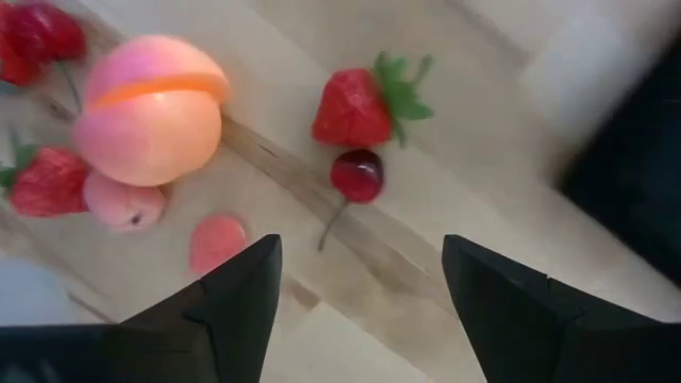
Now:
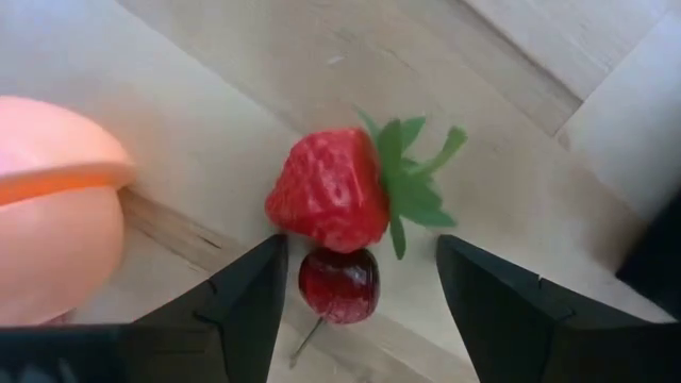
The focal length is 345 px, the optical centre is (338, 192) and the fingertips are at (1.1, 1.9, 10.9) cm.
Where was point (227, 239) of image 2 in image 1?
[280, 150]
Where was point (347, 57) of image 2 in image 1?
[371, 27]
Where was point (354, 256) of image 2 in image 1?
[367, 154]
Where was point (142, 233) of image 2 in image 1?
[223, 143]
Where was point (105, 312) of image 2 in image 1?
[197, 201]
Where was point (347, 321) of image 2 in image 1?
[361, 203]
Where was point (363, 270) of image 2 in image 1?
[373, 165]
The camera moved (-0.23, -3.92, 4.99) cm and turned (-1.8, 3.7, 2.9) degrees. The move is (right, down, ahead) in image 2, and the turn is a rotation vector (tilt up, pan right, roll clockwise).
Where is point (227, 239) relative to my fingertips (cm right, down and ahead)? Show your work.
Match in image 1: (280, 150)
Lens distortion: small
Corrected for the turn = (280, 150) rotated by (1.8, -3.7, -2.9) degrees = (254, 142)
Shift in y = 142 - 239 = -97 px
Pixels from centre = 142 - 192 = -50 px
Depth = (focal length · move down - pixels from centre · move ahead) / shift = (345 · (-3.92) - (-50) · 4.99) / (-97) = (-1352.4 - (-249.5)) / (-97) = -1102.9 / (-97) = 11.4 cm
Right of the camera = (x - centre x) · depth / focal length = (227 - 338) · 11.4 / 345 = -3.7 cm
Down from the camera = (y - centre y) · depth / focal length = (239 - 192) · 11.4 / 345 = 1.6 cm
Offset = (right, down, depth) - fingertips = (-3.7, 1.6, 11.4) - (1.1, 1.9, 10.9) = (-4.8, -0.3, 0.5) cm
Is that point where the fingertips would close? maybe
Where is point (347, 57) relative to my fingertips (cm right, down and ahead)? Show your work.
Match in image 1: (371, 27)
Lens distortion: small
Corrected for the turn = (371, 27) rotated by (1.8, -3.7, -2.9) degrees = (340, 13)
Shift in y = 13 - 57 = -44 px
Pixels from centre = 13 - 192 = -179 px
Depth = (focal length · move down - pixels from centre · move ahead) / shift = (345 · (-3.92) - (-179) · 4.99) / (-44) = (-1352.4 - (-893.21)) / (-44) = -459.19 / (-44) = 10.4 cm
Right of the camera = (x - centre x) · depth / focal length = (347 - 338) · 10.4 / 345 = 0.3 cm
Down from the camera = (y - centre y) · depth / focal length = (57 - 192) · 10.4 / 345 = -4.1 cm
Offset = (right, down, depth) - fingertips = (0.3, -4.1, 10.4) - (1.1, 1.9, 10.9) = (-0.8, -6.0, -0.5) cm
Is that point where the fingertips would close? no
